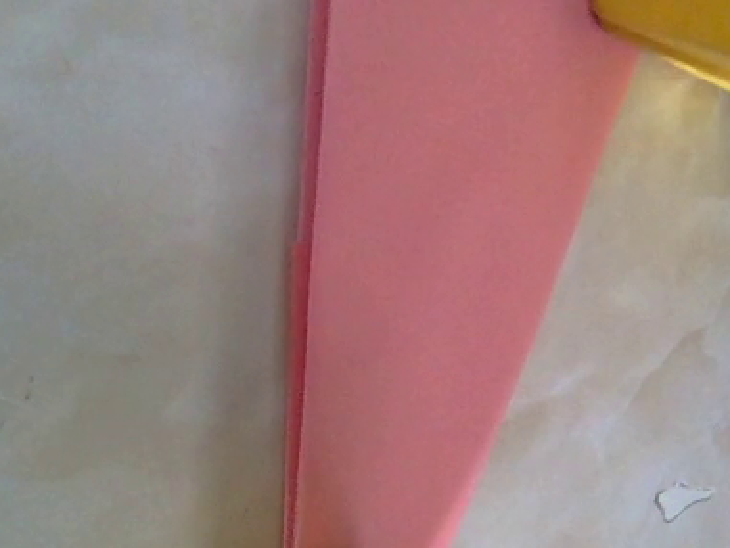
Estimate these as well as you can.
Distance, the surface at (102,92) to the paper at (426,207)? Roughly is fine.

0.04 m

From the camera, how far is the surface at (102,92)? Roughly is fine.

0.07 m

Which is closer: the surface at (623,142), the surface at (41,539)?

The surface at (41,539)

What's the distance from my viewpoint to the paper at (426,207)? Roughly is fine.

0.09 m

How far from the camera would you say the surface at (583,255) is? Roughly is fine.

0.11 m

